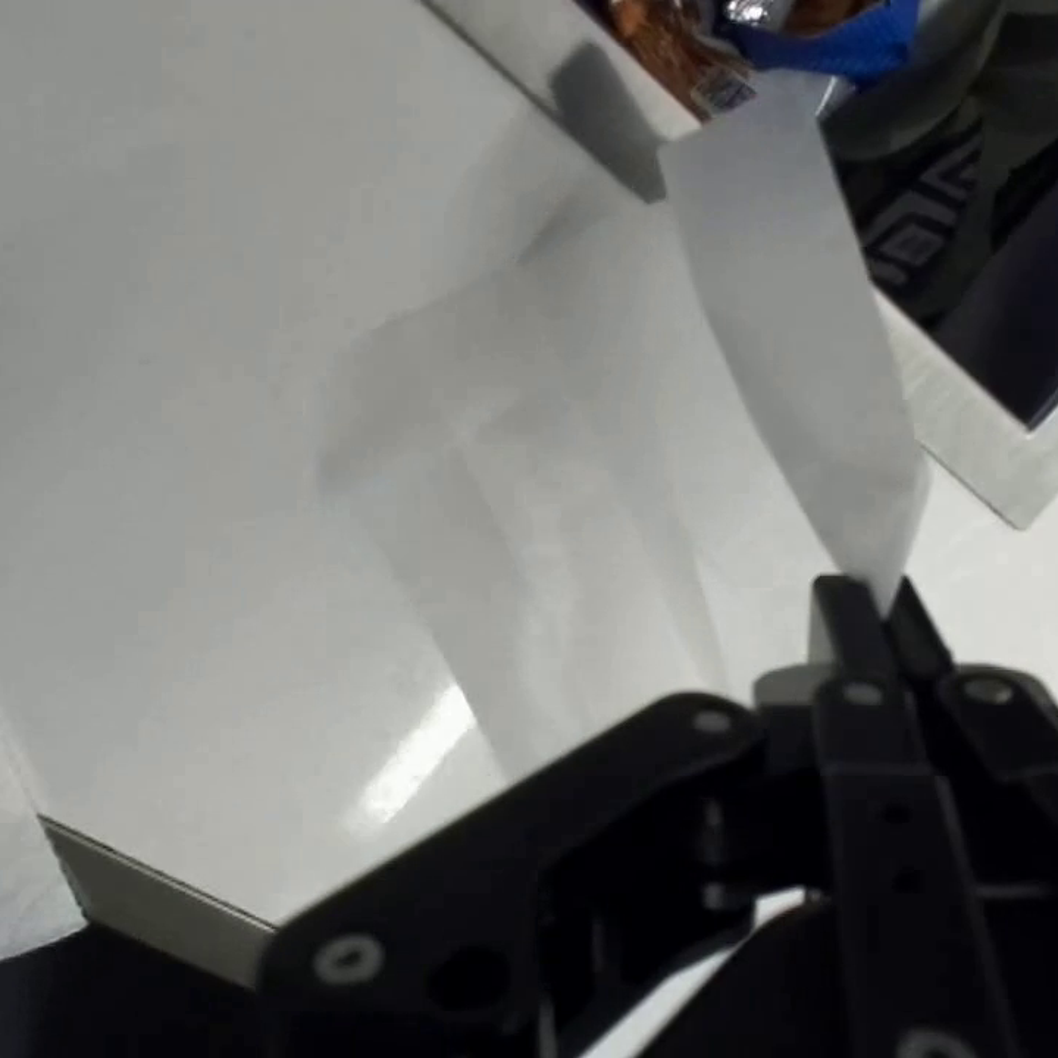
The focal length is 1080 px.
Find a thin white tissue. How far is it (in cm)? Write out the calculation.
Position in the image: (797, 325)
Edge pixels: (739, 109), (863, 579)
Apparent size = sqrt((863 - 739)**2 + (579 - 109)**2) = 486 px
Actual size ~ 8.0 cm
Distance from the camera = focal length * actual size / apparent size = 1080 * 8.0 / 486 = 17.8 cm
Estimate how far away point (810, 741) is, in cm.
12.3
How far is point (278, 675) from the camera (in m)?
0.23
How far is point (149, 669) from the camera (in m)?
0.23
